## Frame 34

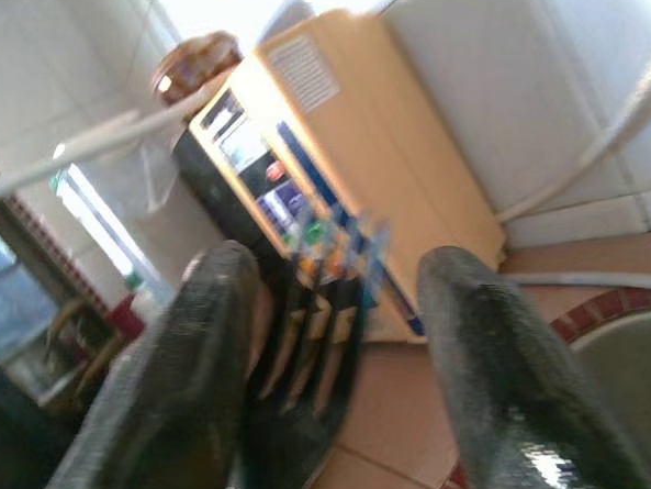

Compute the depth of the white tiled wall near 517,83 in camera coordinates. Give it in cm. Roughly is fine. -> It's 37 cm away.
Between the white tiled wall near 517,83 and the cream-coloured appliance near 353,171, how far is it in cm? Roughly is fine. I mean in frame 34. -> That's roughly 17 cm.
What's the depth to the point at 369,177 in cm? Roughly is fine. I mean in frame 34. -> Roughly 34 cm.
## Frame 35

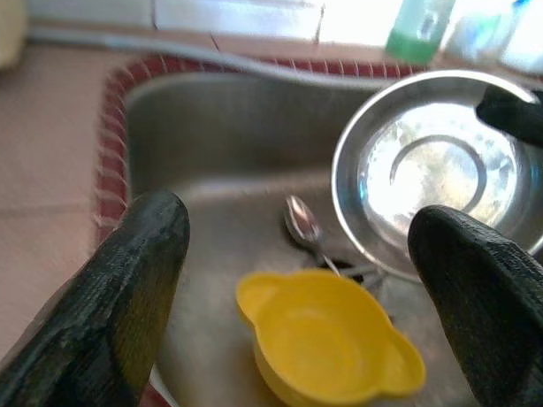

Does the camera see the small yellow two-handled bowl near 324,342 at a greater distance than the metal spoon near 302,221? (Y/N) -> N
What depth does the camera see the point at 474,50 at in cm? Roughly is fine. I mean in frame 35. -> 45 cm or so.
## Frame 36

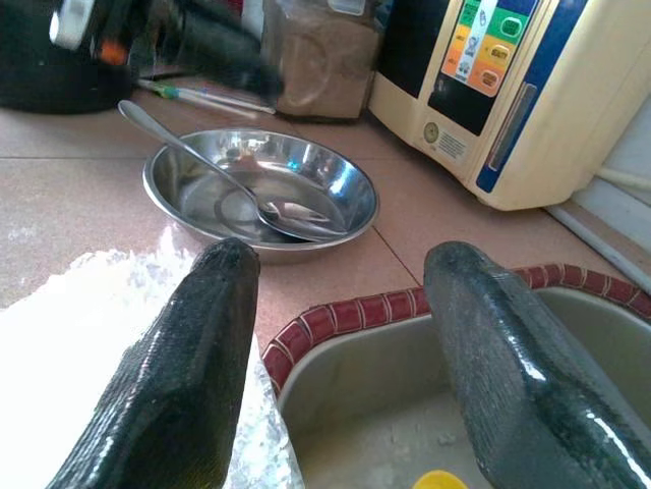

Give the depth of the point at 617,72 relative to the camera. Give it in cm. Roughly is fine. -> Around 29 cm.
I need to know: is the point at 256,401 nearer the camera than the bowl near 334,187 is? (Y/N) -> Y
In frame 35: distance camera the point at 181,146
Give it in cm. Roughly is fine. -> Around 36 cm.
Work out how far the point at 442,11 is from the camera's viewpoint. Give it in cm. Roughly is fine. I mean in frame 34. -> 38 cm from the camera.
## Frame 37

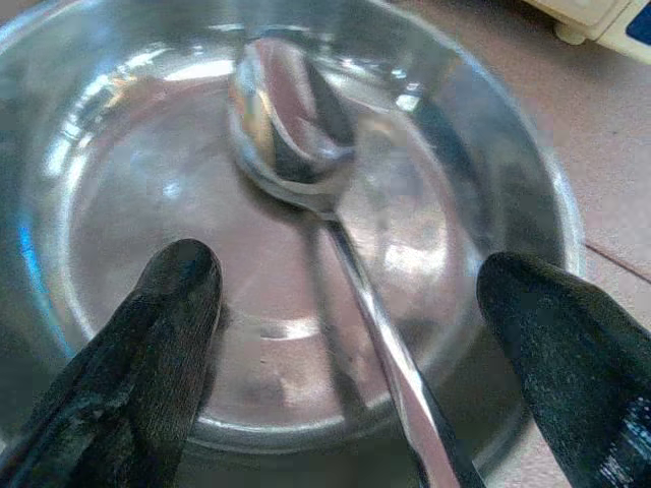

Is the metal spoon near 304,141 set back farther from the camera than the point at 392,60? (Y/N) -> N
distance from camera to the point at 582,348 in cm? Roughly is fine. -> Maybe 7 cm.
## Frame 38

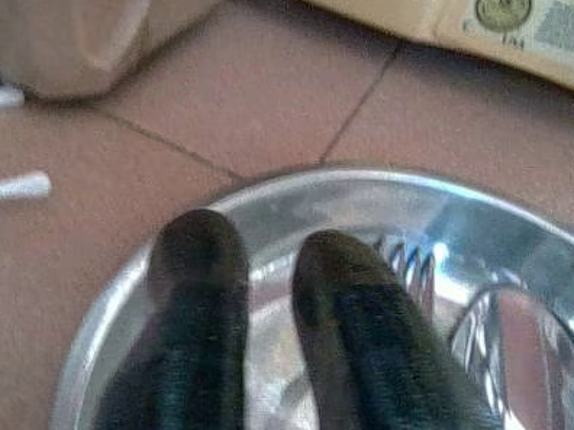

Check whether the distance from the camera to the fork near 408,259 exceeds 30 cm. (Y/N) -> N
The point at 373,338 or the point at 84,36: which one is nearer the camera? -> The point at 373,338 is closer to the camera.
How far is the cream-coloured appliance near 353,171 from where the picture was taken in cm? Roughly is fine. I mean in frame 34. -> Around 34 cm.
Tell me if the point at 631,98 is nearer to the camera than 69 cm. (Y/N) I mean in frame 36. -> Y
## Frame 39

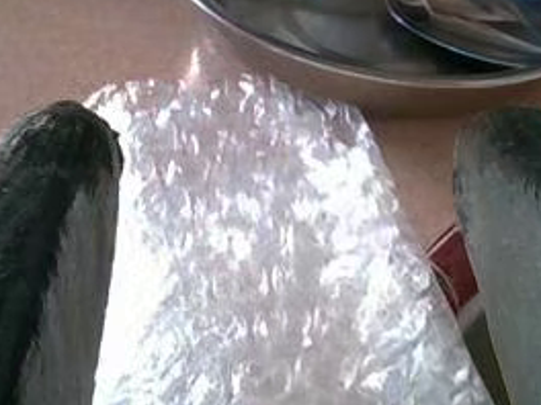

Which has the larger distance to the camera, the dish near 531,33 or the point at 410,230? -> The dish near 531,33 is further.
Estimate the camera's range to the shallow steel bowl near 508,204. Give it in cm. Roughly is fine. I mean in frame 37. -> Estimated at 14 cm.
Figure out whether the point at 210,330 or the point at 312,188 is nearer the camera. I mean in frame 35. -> Going with the point at 210,330.
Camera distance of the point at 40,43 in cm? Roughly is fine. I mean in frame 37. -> It's about 12 cm away.
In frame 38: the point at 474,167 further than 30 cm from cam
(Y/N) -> N
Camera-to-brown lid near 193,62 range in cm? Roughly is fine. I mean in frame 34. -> I'd estimate 46 cm.
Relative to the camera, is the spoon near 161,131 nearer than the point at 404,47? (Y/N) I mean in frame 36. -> Y
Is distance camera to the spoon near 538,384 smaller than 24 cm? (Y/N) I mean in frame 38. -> Y
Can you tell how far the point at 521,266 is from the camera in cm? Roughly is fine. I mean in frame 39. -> About 9 cm from the camera.
